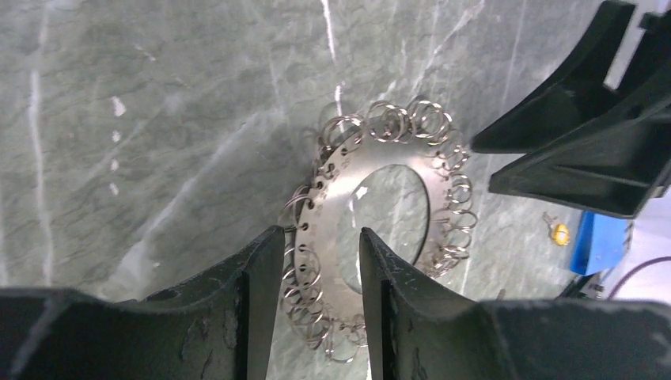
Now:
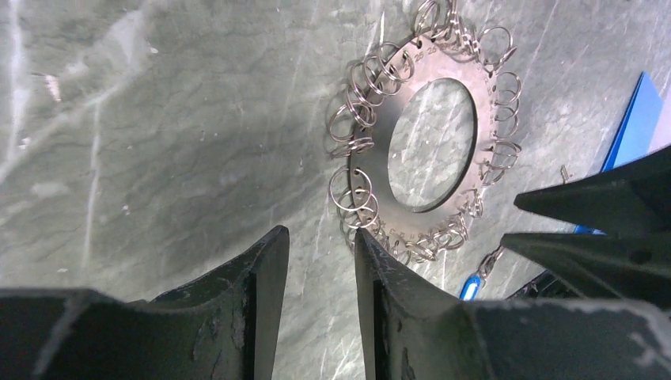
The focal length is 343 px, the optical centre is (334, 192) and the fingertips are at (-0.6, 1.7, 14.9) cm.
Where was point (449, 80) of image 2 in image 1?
[405, 167]
